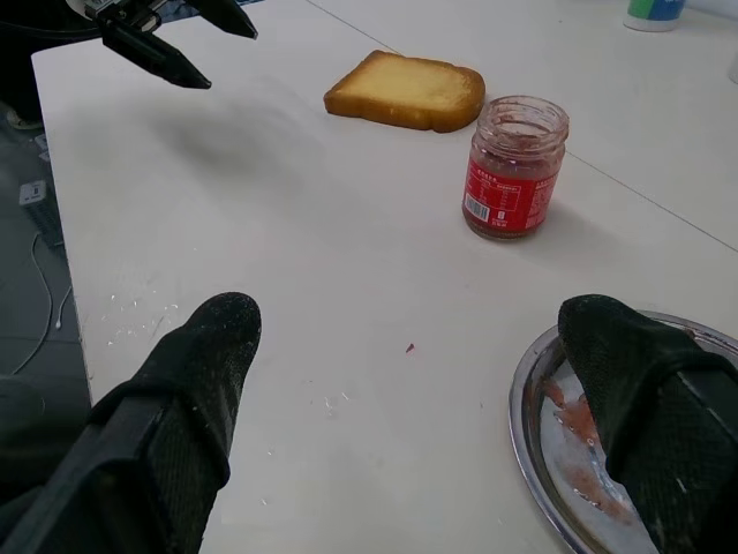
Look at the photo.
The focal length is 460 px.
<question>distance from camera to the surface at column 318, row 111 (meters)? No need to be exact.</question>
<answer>0.44 meters</answer>
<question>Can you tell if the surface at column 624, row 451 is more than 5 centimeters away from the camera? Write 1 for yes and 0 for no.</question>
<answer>1</answer>
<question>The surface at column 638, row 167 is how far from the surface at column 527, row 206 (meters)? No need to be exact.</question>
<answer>0.15 meters</answer>
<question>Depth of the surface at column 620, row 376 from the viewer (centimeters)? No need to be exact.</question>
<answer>8 centimeters</answer>
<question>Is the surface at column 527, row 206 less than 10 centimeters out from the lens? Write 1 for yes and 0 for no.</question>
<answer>0</answer>
